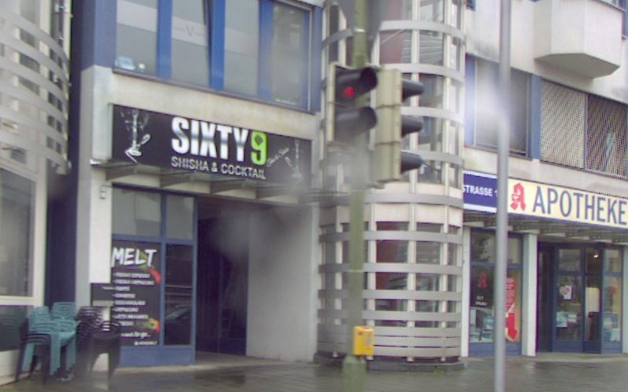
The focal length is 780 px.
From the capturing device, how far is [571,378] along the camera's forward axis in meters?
14.5

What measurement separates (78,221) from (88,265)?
798mm

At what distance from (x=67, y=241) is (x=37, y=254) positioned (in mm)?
1135

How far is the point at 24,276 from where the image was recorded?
1265 centimetres

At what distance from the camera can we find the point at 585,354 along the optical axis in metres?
21.7

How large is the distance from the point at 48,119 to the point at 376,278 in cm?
662

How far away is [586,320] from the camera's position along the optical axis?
23.9 m

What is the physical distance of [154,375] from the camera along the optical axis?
12.2 meters

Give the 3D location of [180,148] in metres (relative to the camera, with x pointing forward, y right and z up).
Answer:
(13.69, -2.34, 0.82)

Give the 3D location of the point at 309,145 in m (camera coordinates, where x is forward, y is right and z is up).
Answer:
(15.77, -0.14, 0.94)

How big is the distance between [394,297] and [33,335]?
7.37 meters

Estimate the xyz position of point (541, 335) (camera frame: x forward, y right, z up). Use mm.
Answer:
(23677, 6370, -3897)

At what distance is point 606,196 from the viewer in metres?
23.1

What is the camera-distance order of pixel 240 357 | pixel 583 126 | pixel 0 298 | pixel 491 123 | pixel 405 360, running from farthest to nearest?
pixel 583 126 → pixel 491 123 → pixel 240 357 → pixel 405 360 → pixel 0 298

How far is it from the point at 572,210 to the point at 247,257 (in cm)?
932

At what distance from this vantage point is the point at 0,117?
1058cm

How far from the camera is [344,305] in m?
18.7

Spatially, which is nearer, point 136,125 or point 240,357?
point 136,125

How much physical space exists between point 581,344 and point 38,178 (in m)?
17.3

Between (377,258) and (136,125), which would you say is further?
(377,258)

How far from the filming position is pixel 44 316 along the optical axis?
1148 cm

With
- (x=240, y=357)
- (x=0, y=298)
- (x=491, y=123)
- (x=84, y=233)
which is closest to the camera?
(x=0, y=298)

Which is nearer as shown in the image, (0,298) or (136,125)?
(0,298)
